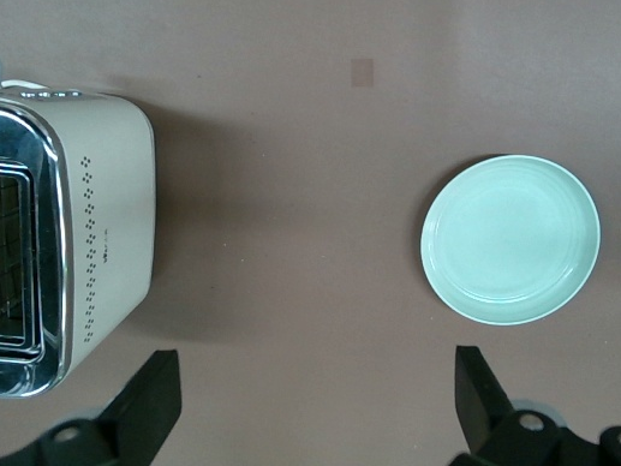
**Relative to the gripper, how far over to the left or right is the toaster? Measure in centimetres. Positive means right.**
-21.0

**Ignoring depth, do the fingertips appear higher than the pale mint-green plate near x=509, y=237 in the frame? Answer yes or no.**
No.

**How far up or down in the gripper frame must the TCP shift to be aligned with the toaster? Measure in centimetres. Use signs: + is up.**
+2.9

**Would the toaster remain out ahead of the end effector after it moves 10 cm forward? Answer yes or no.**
Yes.

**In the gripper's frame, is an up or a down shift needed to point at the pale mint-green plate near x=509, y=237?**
down

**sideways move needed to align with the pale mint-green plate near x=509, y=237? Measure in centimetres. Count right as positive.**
+19.3

